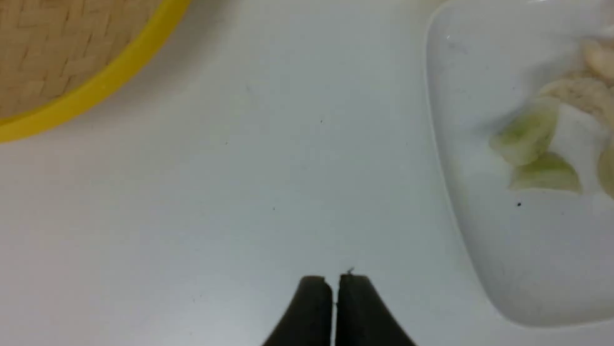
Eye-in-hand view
> Is distance camera to point 466,138 smaller than 16 centimetres? (yes/no)
No.
> Please tell me the depth of point 472,61 as seen from the camera. (Unit: centimeters) Answer in a sentence.
Its depth is about 39.7 centimetres.
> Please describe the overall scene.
A pale, lightly speckled surface is seen from above, with a woven brown item edged in yellow at the upper left. On the right, a white dish holds pale green and beige pieces that look like food. The dark tips of a gripper are visible at the bottom edge.
> Tell me the distance from the viewpoint to point 550,130. (Unit: centimeters) Tell me briefly.
Roughly 37.7 centimetres.
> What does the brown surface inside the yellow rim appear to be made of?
Woven bamboo or similar fibre
> How far into the scene is the plate at pixel 482,246, counting from the camera? (Unit: centimeters) Tell me briefly.
Somewhere near 37.4 centimetres.
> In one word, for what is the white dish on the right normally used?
Serving
